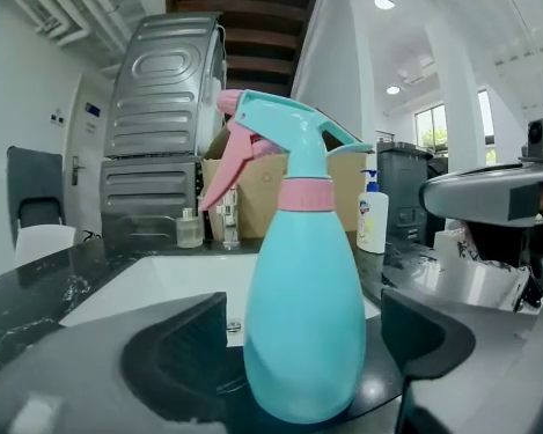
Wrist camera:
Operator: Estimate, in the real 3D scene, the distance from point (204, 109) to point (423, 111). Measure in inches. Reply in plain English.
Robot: I get 349.9 in.
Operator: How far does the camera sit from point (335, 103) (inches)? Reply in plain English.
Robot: Looks like 39.3 in.
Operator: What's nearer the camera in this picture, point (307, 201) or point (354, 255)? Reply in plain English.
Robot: Pretty sure it's point (307, 201).
